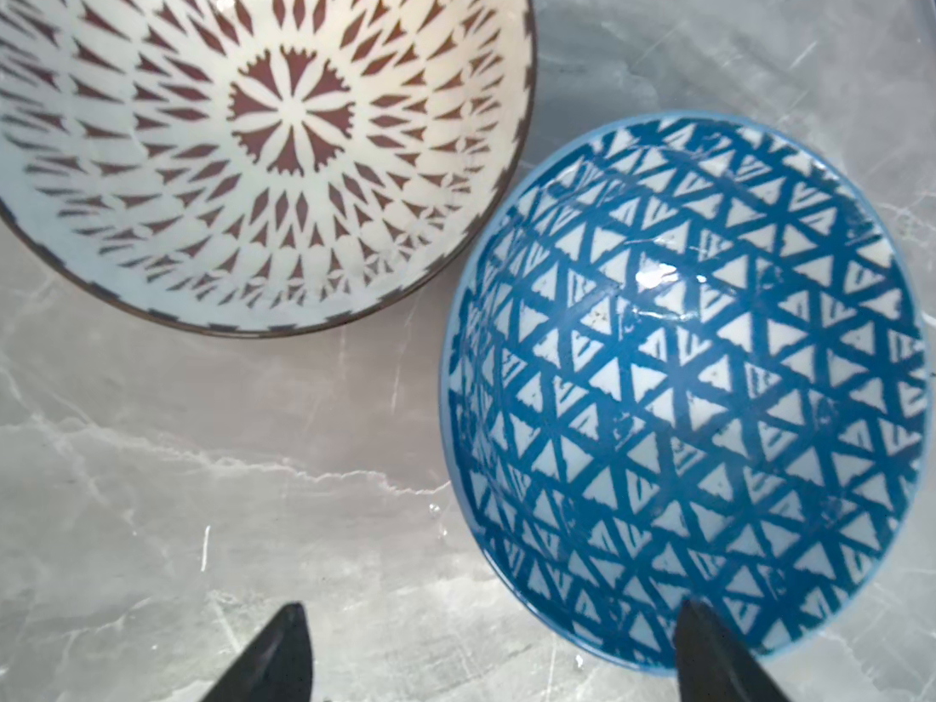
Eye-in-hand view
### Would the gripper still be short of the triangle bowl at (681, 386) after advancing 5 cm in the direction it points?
yes

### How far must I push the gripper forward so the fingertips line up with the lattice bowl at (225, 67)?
0.104 m

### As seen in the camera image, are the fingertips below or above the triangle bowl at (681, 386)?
below

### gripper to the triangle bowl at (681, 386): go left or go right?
right

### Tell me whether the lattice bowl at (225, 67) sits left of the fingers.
yes

